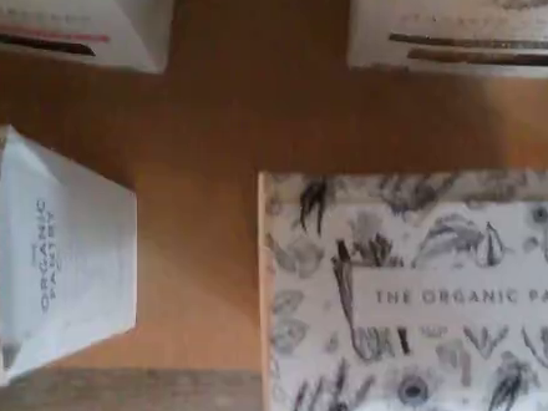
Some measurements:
<question>Which one is more distant from the lens: pixel (x=426, y=97) or pixel (x=473, y=29)?</question>
<answer>pixel (x=426, y=97)</answer>
<question>What is the distance between the camera and pixel (x=278, y=137)?</question>
<answer>0.377 metres</answer>
<question>camera to pixel (x=350, y=376) distance pls</question>
<answer>0.183 metres</answer>
<question>Pixel (x=448, y=318): less than 0.4 metres from camera?</question>
<answer>yep</answer>
